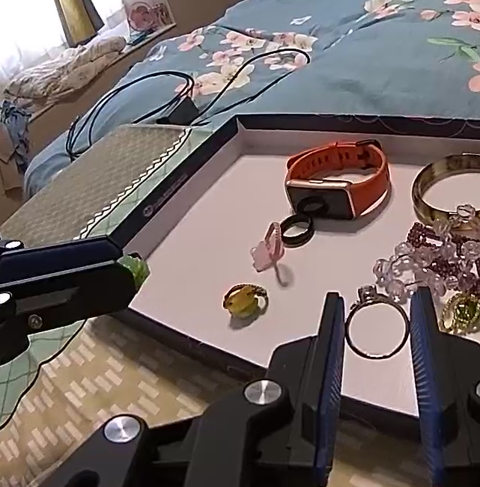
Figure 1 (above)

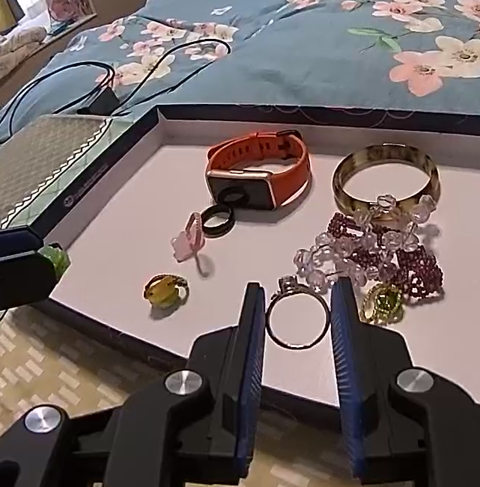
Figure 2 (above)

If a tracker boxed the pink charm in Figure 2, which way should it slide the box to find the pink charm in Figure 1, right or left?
right
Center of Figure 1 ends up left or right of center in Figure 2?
left
